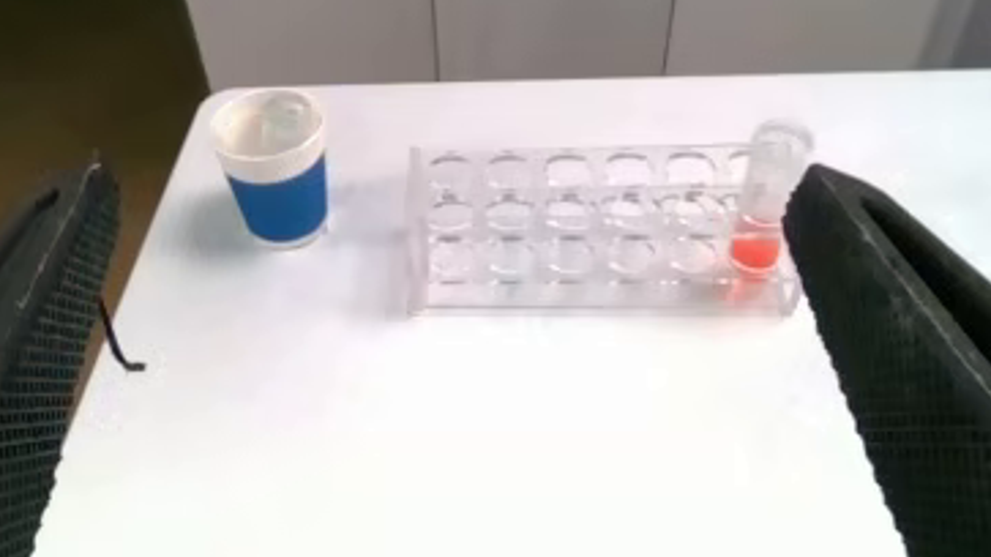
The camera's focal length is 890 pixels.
Length of the blue-banded paper cup (longest side)? Roughly is fine. About 11cm.
How wide does the blue-banded paper cup measure? Roughly is fine. About 6cm.
Compute the depth of the blue-banded paper cup in camera coordinates. Roughly is fine. About 60cm.
